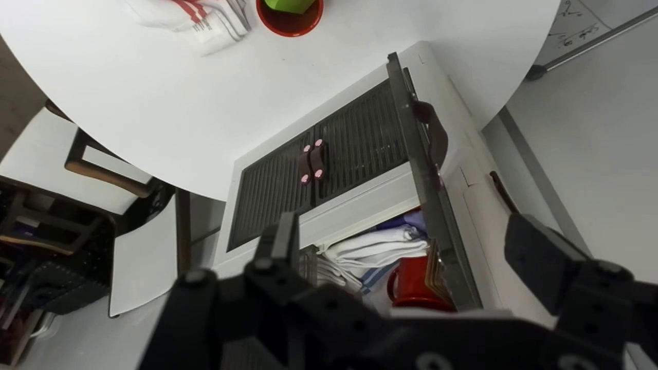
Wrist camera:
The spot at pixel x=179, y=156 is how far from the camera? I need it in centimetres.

88.9 centimetres

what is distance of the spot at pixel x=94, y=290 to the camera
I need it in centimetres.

168.5 centimetres

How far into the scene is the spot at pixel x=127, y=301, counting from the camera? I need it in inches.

56.9 inches

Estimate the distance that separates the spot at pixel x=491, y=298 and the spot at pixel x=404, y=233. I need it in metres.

0.152 metres

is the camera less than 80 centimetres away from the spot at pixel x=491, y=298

Yep

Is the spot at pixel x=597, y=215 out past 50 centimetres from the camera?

Yep

